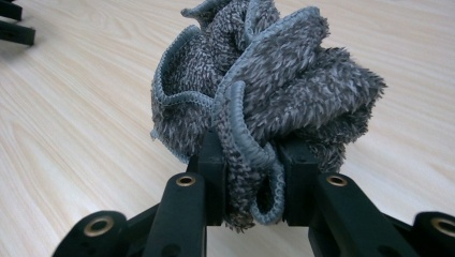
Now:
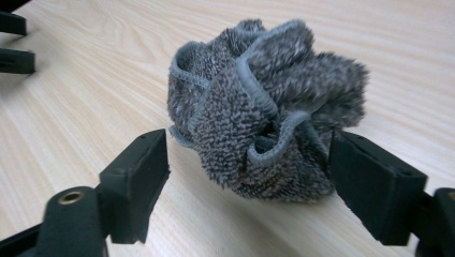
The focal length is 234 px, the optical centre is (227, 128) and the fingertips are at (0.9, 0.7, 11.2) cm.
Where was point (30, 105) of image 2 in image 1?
[33, 66]
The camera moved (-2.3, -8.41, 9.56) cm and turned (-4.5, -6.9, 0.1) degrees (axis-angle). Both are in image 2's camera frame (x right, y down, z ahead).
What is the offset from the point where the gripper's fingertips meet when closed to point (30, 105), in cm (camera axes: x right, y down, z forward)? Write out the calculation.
In image 1: (33, 66)
Lens distortion: small
With the camera's turn undone = (33, 66) rotated by (4.5, 6.9, -0.1) degrees = (73, 52)
Disparity in y = 52 − 105 = -53 px
Pixels from centre = 52 − 128 = -76 px
Depth = (focal length × move down − pixels from centre × move ahead) / disparity = (234 × (-8.41) − (-76) × 9.56) / (-53) = (-1967.94 − (-726.56)) / (-53) = -1241.38 / (-53) = 23.4 cm
Right of the camera ≈ -19.9 cm
Down from the camera ≈ -2.3 cm
Offset = (right, down, depth) − fingertips = (-19.9, -2.3, 23.4) − (0.9, 0.7, 11.2) = (-20.8, -3.0, 12.2) cm
Is that point where the fingertips would close? no
